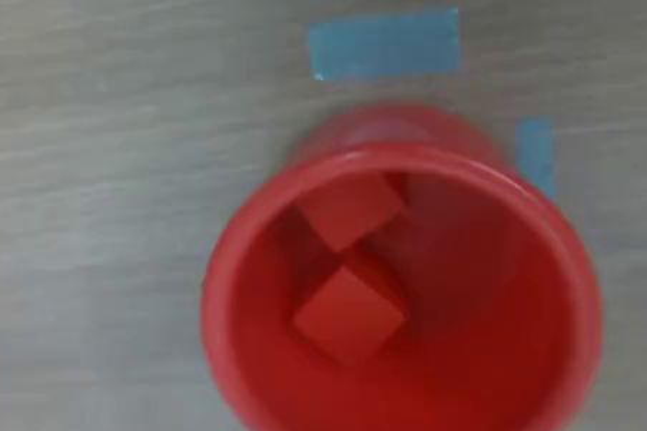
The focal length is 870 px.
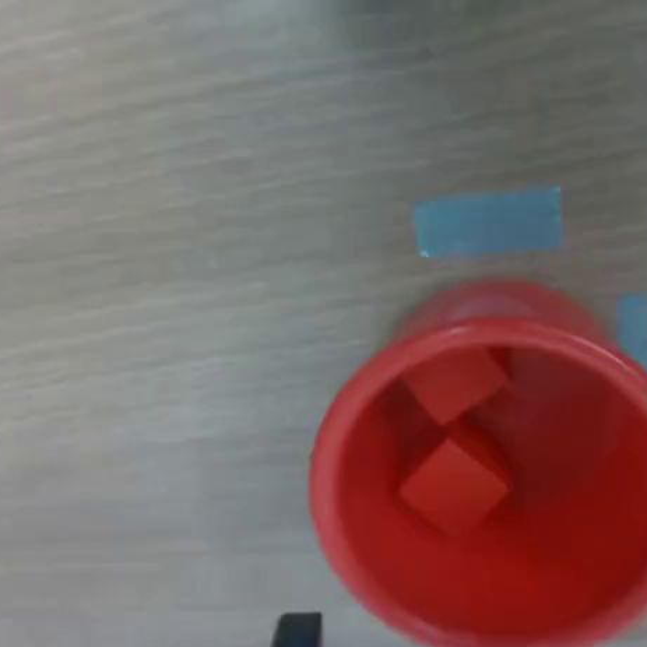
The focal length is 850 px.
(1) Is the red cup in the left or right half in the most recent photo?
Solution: Right
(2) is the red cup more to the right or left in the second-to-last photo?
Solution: Right
